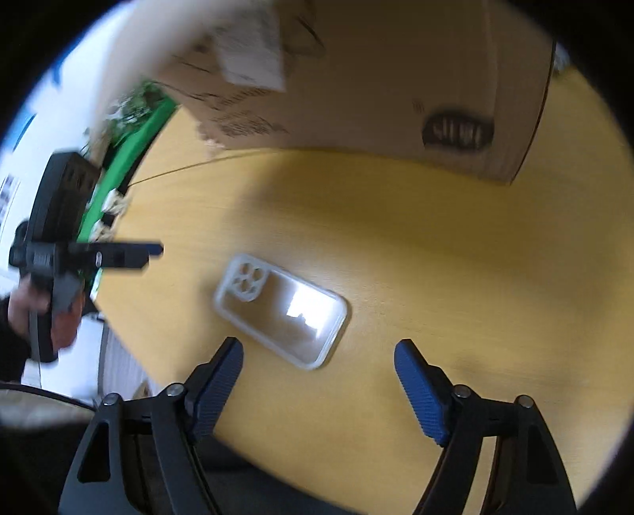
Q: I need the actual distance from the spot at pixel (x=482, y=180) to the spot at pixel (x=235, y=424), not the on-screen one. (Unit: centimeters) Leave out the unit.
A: 43.0
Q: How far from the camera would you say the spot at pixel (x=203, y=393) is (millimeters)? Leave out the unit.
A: 73
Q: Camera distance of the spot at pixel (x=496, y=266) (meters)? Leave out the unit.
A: 0.199
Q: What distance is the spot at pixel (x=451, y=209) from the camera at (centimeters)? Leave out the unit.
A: 23.4
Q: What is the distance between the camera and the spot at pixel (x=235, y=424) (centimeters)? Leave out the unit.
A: 26.0
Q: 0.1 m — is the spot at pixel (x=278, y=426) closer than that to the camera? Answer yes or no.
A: No
